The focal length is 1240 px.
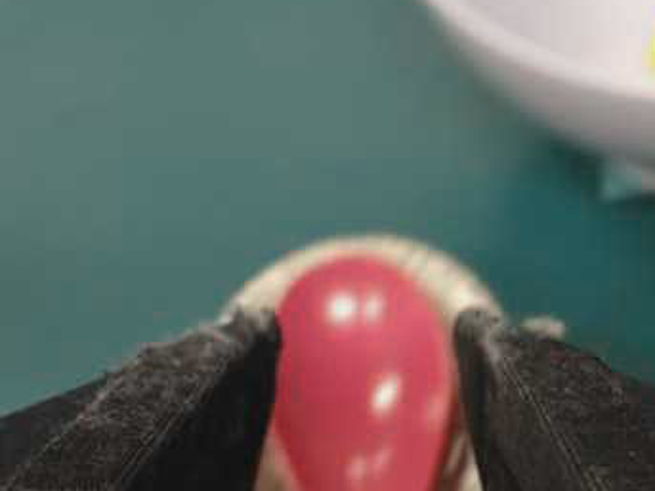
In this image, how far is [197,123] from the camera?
34.2 centimetres

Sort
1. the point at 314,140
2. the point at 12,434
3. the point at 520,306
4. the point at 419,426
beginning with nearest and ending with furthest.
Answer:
the point at 12,434, the point at 419,426, the point at 520,306, the point at 314,140

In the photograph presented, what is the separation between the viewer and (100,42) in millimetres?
376

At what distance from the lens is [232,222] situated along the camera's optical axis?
12.26 inches

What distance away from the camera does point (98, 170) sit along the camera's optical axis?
13.13 inches

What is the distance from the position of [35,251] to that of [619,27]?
0.159 metres

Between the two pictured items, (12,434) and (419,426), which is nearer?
(12,434)

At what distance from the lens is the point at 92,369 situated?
11.14 inches

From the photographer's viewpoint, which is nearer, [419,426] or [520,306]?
[419,426]

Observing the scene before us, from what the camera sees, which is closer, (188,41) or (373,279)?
(373,279)

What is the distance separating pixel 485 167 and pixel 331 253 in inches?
2.71

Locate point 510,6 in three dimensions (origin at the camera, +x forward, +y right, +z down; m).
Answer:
(0.300, 0.044, -0.058)

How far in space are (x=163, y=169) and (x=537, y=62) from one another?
0.410 ft

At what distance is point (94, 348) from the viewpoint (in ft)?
0.944

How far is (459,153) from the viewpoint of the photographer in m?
0.317

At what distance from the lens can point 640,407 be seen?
0.380 feet

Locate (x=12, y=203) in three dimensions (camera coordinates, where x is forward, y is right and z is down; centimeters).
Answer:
(33.0, -8.2, -1.1)

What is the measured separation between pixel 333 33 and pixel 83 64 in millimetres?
74

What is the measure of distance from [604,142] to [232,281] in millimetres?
95

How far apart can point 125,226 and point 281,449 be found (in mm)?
100

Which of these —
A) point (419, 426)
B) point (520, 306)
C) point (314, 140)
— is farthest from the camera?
point (314, 140)

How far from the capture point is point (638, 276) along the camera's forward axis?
27.8cm

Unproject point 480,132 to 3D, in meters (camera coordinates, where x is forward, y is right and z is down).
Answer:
(0.322, 0.040, -0.029)
